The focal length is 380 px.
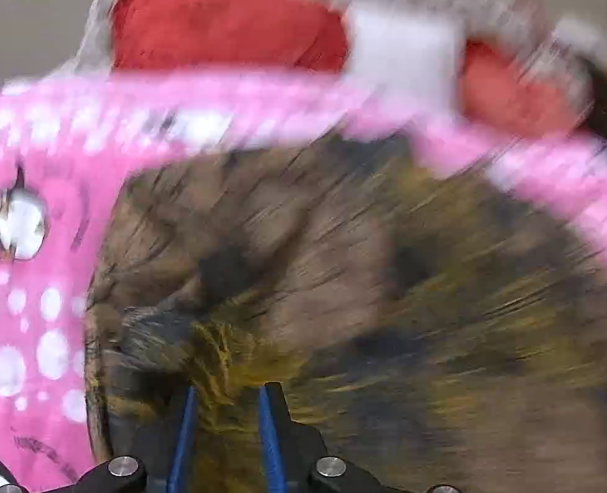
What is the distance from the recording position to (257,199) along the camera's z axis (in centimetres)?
17.5

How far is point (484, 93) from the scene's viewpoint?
724 mm

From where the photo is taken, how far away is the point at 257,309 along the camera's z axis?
15.7 centimetres

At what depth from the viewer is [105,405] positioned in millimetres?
108

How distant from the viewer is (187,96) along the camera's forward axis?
0.829 ft

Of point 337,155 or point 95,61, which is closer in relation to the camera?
point 337,155

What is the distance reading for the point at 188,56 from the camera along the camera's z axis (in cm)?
54.7

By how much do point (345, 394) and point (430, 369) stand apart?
45mm

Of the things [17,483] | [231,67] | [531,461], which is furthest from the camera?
[231,67]

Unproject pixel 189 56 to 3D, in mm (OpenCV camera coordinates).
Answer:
(-169, -315, 546)

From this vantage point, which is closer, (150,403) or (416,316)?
(150,403)

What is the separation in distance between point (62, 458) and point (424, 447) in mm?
146

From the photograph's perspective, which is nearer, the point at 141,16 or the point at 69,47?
the point at 141,16

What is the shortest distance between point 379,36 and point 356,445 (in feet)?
2.297

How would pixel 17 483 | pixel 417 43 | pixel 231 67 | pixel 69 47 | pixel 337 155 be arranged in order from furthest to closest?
1. pixel 69 47
2. pixel 417 43
3. pixel 231 67
4. pixel 337 155
5. pixel 17 483

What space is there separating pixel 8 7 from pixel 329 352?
127.5 cm

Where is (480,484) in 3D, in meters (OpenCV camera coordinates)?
(0.083, 0.096, 0.129)

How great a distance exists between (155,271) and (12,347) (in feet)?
0.239

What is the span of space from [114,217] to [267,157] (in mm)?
83

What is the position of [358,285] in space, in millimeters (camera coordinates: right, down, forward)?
(26, 17, 175)

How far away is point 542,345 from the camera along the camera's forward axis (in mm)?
176

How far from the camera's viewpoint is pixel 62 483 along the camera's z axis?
0.099m

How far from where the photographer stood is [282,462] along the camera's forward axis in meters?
0.076
